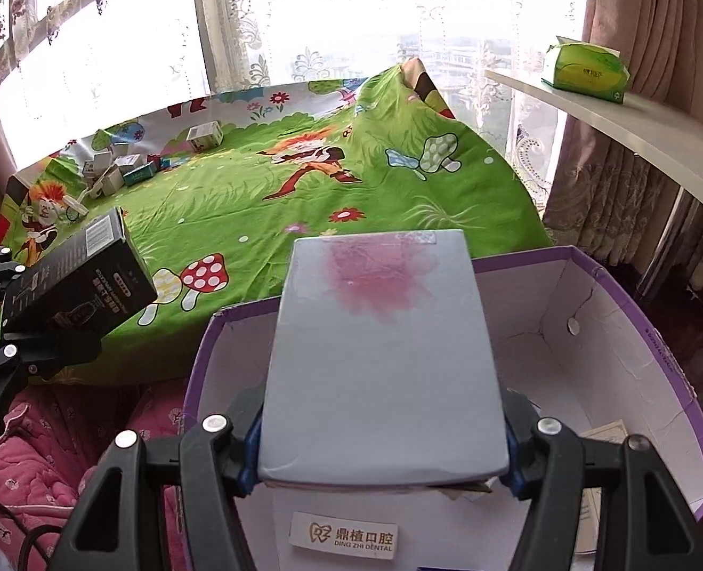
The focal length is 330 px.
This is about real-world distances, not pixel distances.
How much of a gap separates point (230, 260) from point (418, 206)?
0.18m

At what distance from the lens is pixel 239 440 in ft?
0.25

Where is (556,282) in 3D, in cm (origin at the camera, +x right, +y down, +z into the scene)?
(18.6, -0.1, 25.8)

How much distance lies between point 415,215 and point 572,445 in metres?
0.25

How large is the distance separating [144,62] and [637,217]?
1519 mm

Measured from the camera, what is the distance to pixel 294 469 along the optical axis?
0.07 m

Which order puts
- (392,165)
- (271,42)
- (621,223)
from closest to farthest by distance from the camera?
(392,165)
(271,42)
(621,223)

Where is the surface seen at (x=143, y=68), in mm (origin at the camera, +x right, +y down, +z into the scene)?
(-543, -529, 564)

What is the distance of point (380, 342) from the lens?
3.68 inches

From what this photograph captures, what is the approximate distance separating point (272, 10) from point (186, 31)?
0.22 m

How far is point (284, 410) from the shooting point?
0.08 m

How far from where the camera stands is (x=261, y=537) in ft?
0.63

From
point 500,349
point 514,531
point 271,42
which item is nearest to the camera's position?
point 514,531

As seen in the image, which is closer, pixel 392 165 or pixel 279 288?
pixel 279 288

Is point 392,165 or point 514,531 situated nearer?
point 514,531

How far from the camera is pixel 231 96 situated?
645 mm

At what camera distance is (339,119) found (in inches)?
21.55

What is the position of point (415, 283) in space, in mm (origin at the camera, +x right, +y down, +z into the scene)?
(21, -1, 105)

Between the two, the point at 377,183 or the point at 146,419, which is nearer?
the point at 146,419

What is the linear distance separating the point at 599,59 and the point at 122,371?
74.4 cm

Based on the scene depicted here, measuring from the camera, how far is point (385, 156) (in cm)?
36.2

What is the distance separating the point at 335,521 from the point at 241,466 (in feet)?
0.61

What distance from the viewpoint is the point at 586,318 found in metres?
0.23
